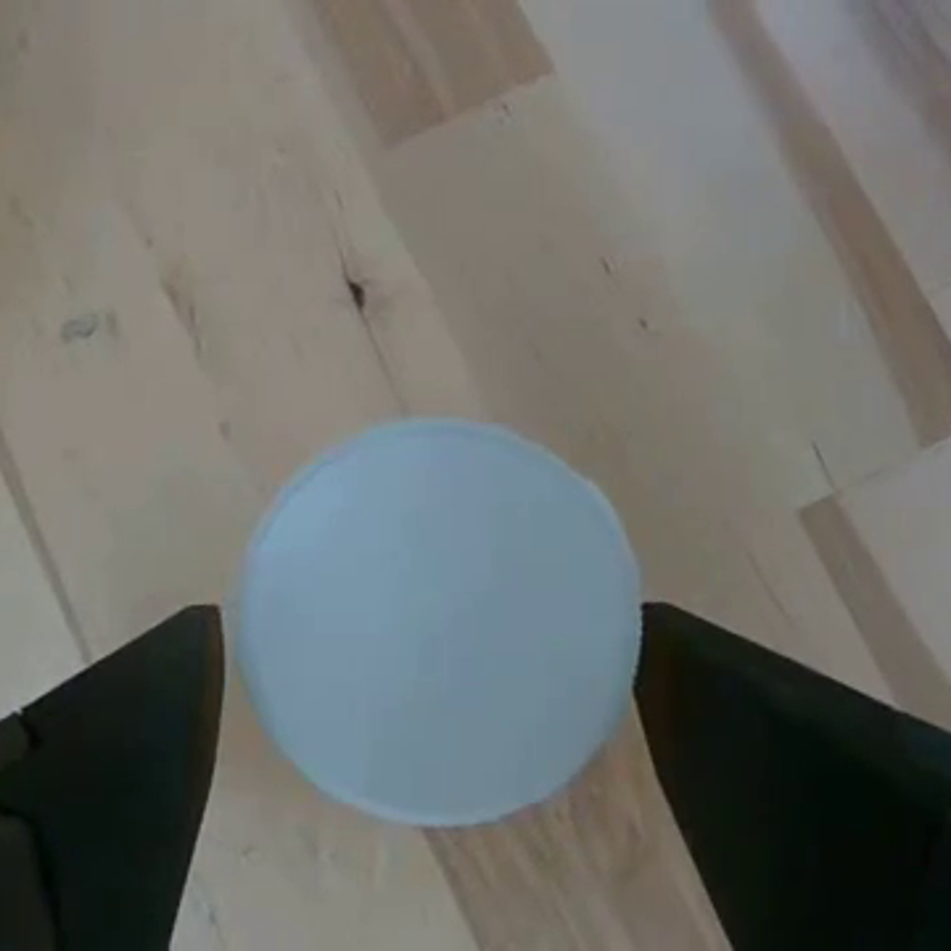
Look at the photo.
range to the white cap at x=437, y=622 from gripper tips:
15 millimeters.
